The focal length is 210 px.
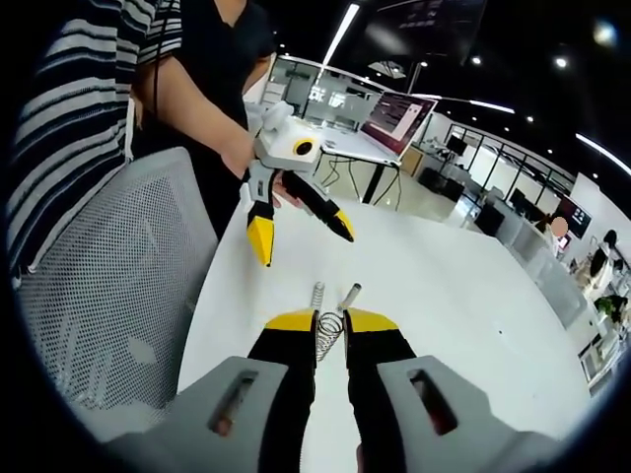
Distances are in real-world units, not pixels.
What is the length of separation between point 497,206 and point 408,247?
4.200 m

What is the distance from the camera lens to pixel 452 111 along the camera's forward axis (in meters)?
4.380

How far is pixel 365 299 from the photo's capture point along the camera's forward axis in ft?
1.092

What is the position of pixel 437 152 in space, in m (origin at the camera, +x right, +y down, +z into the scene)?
(2.803, -1.882, 4.416)

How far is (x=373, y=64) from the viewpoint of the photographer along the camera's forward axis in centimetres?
389.4

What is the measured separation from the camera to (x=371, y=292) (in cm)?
35.3

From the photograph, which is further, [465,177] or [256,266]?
[465,177]

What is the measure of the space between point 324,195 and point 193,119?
23.1cm

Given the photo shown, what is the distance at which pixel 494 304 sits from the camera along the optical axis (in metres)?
0.424

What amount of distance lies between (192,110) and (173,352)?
330mm

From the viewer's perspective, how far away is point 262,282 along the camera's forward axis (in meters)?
0.298

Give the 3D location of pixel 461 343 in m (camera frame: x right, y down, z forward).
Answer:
(0.259, 0.218, 0.285)

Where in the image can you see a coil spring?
[327, 336]

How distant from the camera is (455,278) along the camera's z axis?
1.564ft

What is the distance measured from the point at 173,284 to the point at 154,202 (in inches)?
4.24

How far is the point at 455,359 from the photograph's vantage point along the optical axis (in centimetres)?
25.1

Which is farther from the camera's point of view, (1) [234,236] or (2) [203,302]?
(1) [234,236]

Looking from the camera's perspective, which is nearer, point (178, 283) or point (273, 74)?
point (178, 283)
